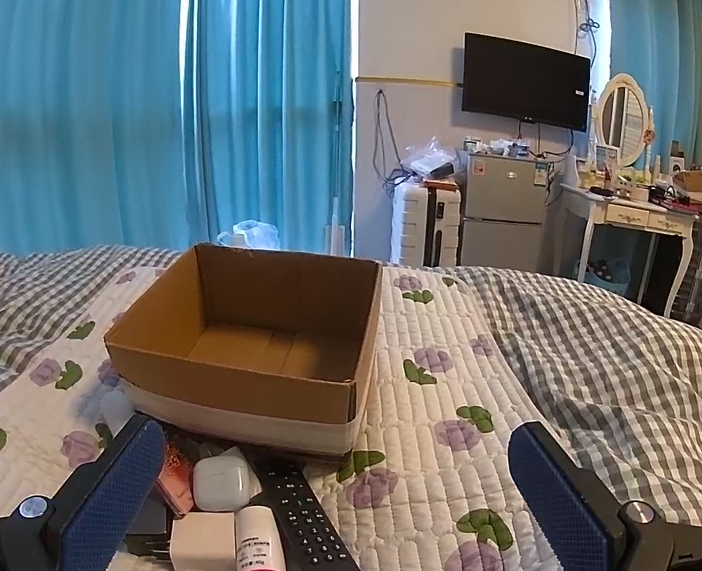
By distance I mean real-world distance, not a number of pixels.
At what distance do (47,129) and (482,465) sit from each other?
59.48 inches

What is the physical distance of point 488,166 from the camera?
67.86 inches

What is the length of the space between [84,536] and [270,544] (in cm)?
23.4

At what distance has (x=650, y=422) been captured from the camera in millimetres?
282

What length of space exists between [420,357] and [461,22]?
2040mm

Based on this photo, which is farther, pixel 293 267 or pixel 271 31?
pixel 271 31

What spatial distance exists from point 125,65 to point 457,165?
1.541 metres

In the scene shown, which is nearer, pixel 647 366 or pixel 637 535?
pixel 637 535

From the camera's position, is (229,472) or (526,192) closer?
(229,472)

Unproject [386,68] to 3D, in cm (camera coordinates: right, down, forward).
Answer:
(18.9, -113.4, 194.3)

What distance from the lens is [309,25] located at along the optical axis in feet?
6.356

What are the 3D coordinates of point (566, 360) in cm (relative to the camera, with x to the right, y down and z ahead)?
(25.9, 8.7, 44.2)

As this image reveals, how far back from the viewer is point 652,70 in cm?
165.7

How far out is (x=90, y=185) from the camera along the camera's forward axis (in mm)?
1303

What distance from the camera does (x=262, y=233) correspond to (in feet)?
6.828

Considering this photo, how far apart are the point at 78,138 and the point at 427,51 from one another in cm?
168.4

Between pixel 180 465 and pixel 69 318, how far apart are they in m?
0.292

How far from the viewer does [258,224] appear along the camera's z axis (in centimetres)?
215.6

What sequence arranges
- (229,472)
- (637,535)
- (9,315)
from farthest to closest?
(9,315)
(229,472)
(637,535)

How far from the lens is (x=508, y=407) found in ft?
1.240

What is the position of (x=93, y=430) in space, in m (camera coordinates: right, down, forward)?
(-0.248, 0.138, 0.325)

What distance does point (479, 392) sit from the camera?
1.357 ft

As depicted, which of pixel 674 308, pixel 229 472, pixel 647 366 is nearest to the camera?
pixel 229 472
